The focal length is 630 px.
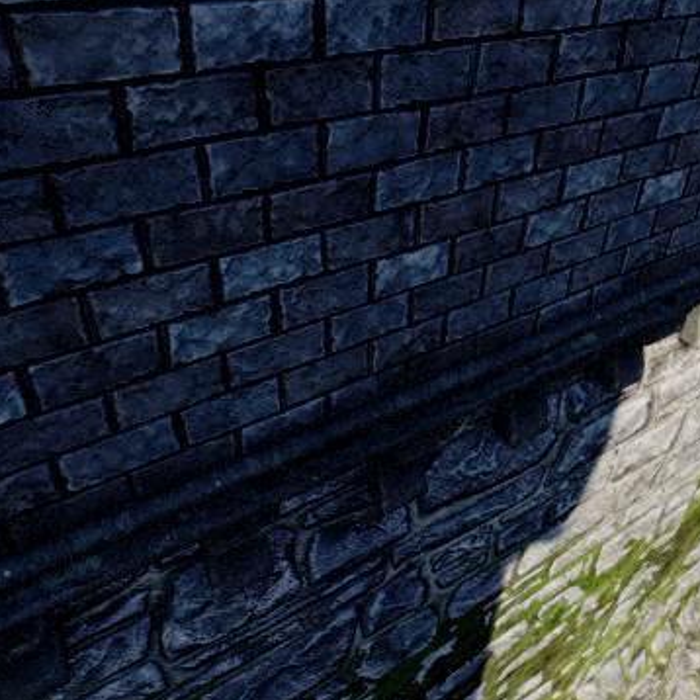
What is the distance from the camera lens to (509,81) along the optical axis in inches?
81.2

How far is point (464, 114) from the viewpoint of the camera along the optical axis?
2055 millimetres

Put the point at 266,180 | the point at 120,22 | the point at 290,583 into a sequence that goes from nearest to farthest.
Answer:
the point at 120,22
the point at 266,180
the point at 290,583

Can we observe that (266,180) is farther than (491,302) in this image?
No

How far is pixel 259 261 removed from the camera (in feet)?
6.63

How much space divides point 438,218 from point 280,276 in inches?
25.4

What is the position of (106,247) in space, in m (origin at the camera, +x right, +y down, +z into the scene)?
(-0.66, -0.29, 1.75)

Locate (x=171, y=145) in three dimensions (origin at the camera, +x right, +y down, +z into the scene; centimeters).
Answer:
(-48, -56, 166)

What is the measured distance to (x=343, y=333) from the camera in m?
2.40

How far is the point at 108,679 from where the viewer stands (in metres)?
3.81

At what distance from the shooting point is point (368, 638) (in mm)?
5215

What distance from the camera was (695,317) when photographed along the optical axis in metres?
4.89

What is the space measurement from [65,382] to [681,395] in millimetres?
5603

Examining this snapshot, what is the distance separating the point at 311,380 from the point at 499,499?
10.1ft

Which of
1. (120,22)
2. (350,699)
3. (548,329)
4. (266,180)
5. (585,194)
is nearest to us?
(120,22)

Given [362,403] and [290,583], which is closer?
[362,403]

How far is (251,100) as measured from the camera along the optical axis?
1.68 m

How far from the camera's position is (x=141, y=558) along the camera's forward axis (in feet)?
8.82

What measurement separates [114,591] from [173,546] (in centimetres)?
89

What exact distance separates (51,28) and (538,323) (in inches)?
94.1

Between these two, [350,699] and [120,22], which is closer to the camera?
[120,22]

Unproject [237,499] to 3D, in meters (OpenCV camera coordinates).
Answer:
(-0.46, 0.60, 2.82)

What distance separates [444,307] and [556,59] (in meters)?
1.07
